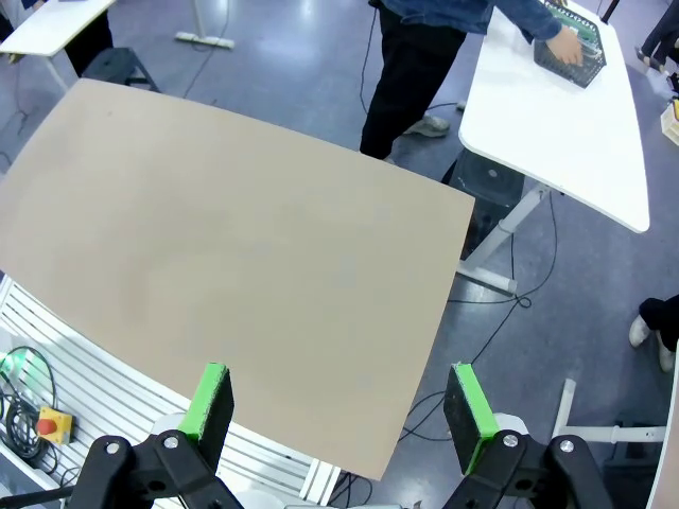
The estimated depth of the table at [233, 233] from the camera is 73.2 cm.
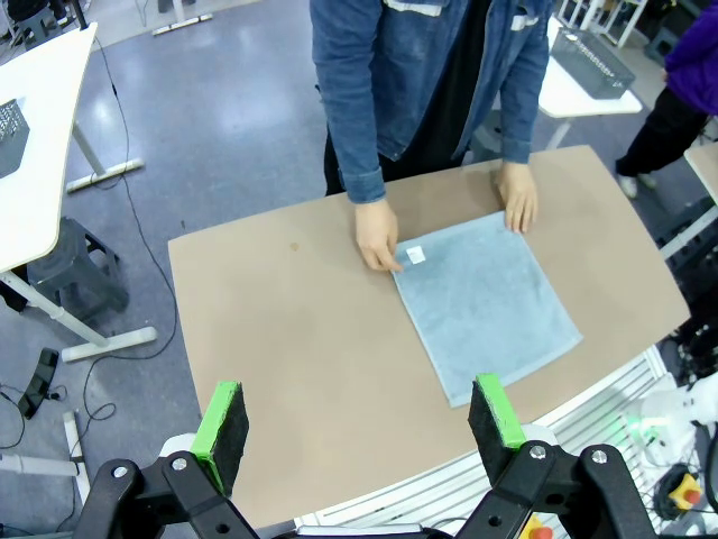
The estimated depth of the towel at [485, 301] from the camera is 81.2 cm.
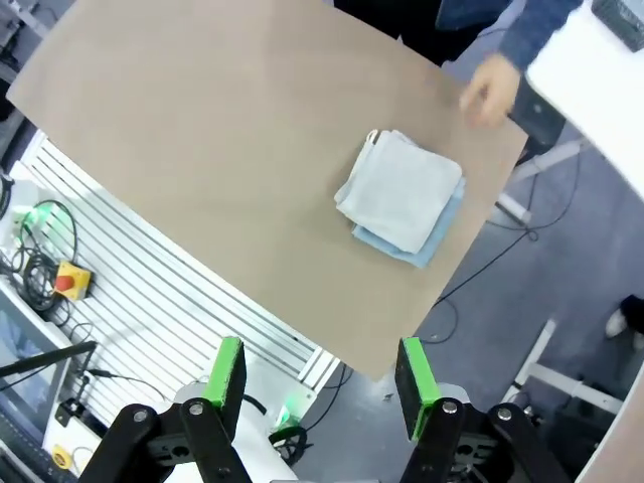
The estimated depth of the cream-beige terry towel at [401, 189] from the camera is 64.2 cm.
